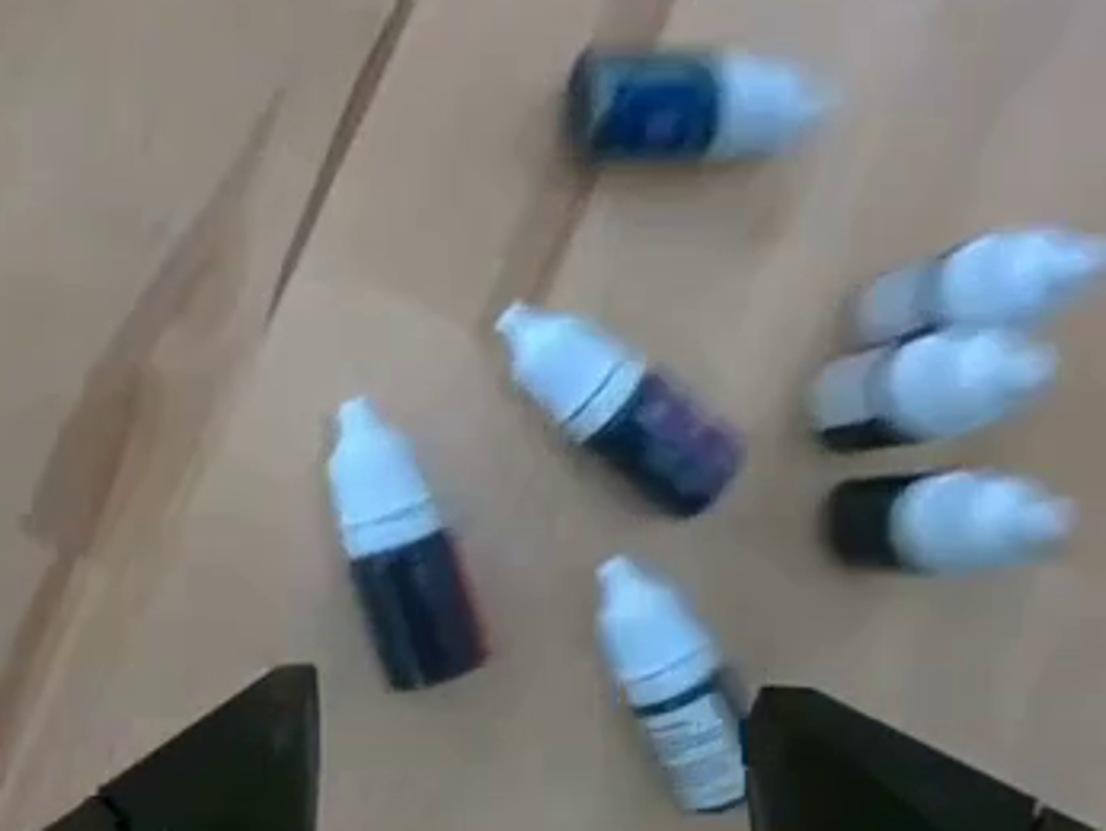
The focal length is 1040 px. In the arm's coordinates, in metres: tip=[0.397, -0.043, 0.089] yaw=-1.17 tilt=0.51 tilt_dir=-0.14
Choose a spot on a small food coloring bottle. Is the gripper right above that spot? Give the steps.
Small food coloring bottle: pixel (417, 596)
Where the gripper would land: (408, 685)
Error right in the image ~ 0.000 m
Error up in the image ~ 0.014 m
Image right, in the arm's axes = (cos(yaw), sin(yaw)) = (cos(-1.17), sin(-1.17)) = (0.390, -0.921)
Image up, in the arm's axes = (-sin(yaw), cos(yaw)) = (0.921, 0.390)
Move = error right * image right + error up * image up = 0.000 * (0.390, -0.921) + 0.014 * (0.921, 0.390) = (0.013, 0.005) m
Target = tip + move = (0.397, -0.043) + (0.013, 0.005) = (0.410, -0.038) m
Length of the move = sqrt(0.013**2 + 0.005**2) = 0.014 m
Lined up (within 0.02 m)? 0.014 < 0.02, so yes
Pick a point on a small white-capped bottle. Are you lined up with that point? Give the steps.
Small white-capped bottle: pixel (679, 688)
Where the gripper would land: (408, 685)
Error right in the image ~ 0.047 m
Error up in the image ~ -0.002 m
Image right, in the arm's axes = (cos(yaw), sin(yaw)) = (cos(-1.17), sin(-1.17)) = (0.390, -0.921)
Image up, in the arm's axes = (-sin(yaw), cos(yaw)) = (0.921, 0.390)
Move = error right * image right + error up * image up = 0.047 * (0.390, -0.921) + (-0.002) * (0.921, 0.390) = (0.016, -0.044) m
Target = tip + move = (0.397, -0.043) + (0.016, -0.044) = (0.413, -0.087) m
Length of the move = sqrt(0.016**2 + (-0.044)**2) = 0.047 m
Lined up (within 0.02 m)? 0.047 >= 0.02, so no
